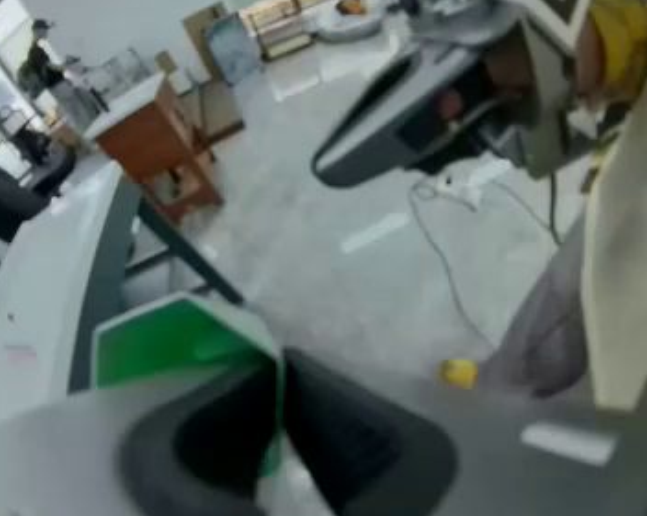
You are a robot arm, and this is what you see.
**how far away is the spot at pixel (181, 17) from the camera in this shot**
Looks like 2427 mm.

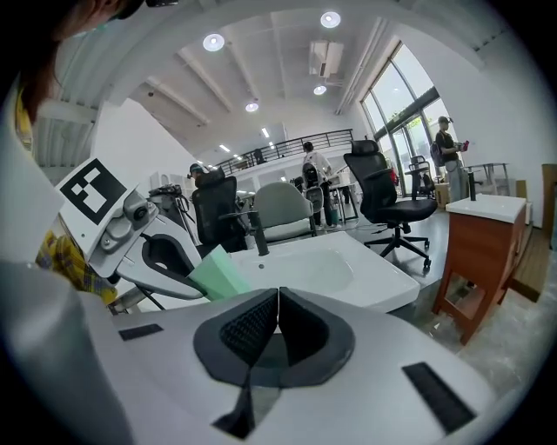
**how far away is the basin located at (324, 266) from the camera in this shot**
Looks like 329 mm.

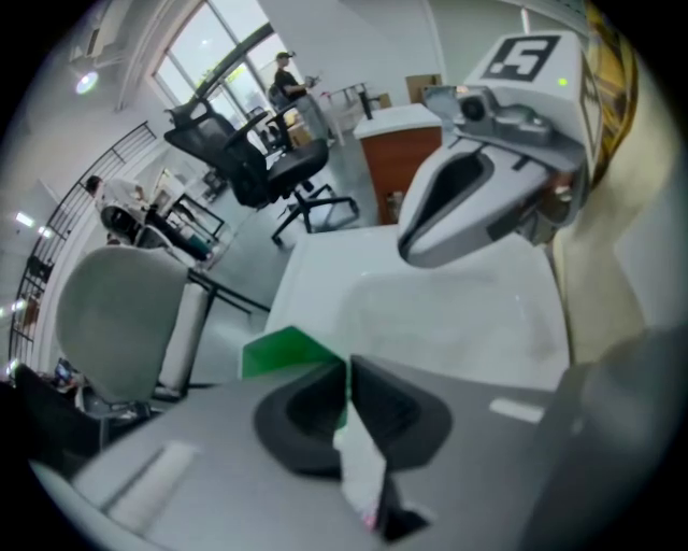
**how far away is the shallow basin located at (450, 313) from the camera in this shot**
Looks like 166 mm.

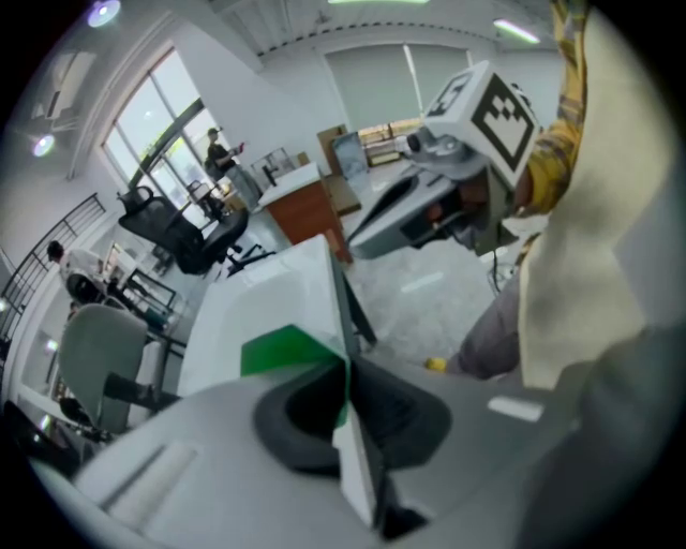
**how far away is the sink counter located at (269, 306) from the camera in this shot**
Looks like 301 mm.

